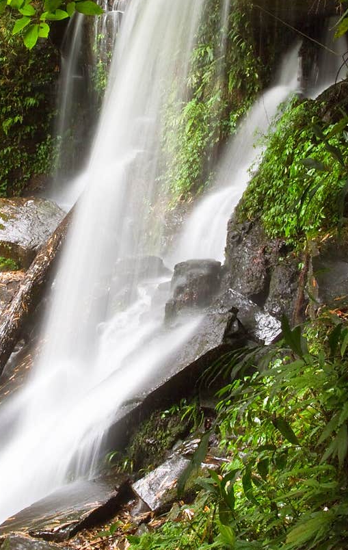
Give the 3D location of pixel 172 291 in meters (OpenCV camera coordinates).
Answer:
(-0.02, 0.17, 6.57)

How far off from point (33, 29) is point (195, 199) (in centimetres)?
614

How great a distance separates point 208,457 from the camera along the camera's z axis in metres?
4.35

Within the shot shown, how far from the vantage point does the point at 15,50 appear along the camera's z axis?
464 inches

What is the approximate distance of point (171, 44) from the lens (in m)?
8.73

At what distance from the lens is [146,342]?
6363 mm

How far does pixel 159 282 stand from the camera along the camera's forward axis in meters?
7.54

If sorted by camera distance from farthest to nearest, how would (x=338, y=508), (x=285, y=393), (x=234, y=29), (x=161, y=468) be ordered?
(x=234, y=29), (x=161, y=468), (x=285, y=393), (x=338, y=508)

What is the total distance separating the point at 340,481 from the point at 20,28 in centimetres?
181

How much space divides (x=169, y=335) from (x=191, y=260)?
0.87m

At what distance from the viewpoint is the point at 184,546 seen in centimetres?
286

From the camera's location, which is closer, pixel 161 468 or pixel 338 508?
pixel 338 508

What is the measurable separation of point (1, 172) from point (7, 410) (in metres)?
6.39

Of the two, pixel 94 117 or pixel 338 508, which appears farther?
pixel 94 117

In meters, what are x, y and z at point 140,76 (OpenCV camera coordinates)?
(-0.51, -3.04, 9.34)

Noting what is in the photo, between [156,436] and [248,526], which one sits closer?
[248,526]

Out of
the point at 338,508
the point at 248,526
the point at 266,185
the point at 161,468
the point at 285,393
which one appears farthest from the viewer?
the point at 266,185

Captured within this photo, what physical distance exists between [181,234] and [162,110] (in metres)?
2.28

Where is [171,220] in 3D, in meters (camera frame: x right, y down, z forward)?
(-0.04, -0.73, 8.26)

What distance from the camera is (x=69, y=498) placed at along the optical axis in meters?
5.11

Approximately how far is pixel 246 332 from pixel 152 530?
6.11 feet

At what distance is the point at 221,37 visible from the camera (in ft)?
27.0

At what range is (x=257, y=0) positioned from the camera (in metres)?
7.28
